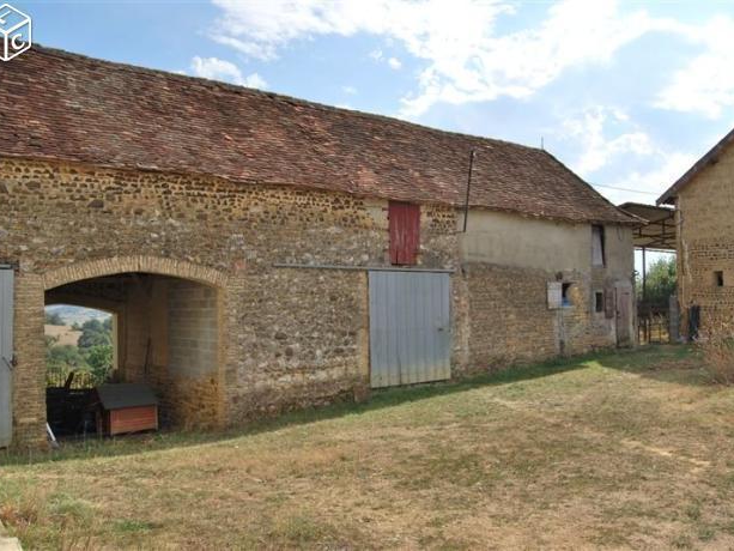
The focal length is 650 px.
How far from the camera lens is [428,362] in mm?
12835

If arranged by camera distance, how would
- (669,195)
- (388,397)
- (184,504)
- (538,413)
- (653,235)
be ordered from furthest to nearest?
1. (653,235)
2. (669,195)
3. (388,397)
4. (538,413)
5. (184,504)

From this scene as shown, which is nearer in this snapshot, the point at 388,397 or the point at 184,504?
the point at 184,504

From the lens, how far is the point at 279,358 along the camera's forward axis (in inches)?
425

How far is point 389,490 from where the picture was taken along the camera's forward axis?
6.49m

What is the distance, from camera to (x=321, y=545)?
5010mm

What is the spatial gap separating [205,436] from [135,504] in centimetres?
375

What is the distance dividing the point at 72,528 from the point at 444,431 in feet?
17.3

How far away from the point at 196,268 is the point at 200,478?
3805mm

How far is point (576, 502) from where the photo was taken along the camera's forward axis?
598 centimetres

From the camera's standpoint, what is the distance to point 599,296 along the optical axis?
665 inches

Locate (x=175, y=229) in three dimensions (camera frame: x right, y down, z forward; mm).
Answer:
(-2872, -692, 9819)

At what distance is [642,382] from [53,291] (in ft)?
36.8

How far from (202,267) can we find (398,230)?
160 inches

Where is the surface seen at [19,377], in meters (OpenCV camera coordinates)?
(-4.51, 1.33, 8.56)

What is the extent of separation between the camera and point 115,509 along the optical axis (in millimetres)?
5760

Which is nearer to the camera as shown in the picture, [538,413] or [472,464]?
[472,464]

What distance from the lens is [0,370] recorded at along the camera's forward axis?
332 inches

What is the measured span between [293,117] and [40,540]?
999 centimetres

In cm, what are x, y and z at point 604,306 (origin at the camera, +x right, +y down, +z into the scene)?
(623, 80, 1694)

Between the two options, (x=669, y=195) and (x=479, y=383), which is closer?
(x=479, y=383)

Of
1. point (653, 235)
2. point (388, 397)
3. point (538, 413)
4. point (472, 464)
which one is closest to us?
point (472, 464)

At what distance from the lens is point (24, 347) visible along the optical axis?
861 cm
